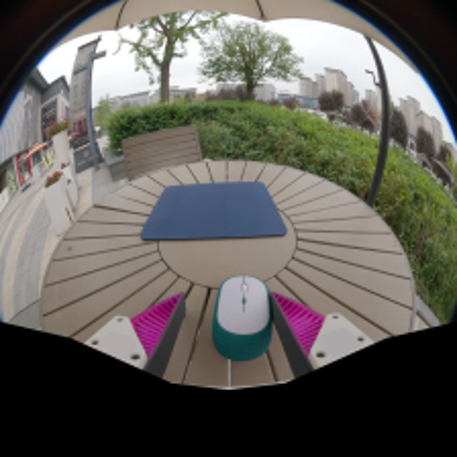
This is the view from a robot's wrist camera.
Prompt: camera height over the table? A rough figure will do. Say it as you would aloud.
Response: nineteen centimetres

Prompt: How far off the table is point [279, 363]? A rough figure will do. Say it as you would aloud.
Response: zero centimetres

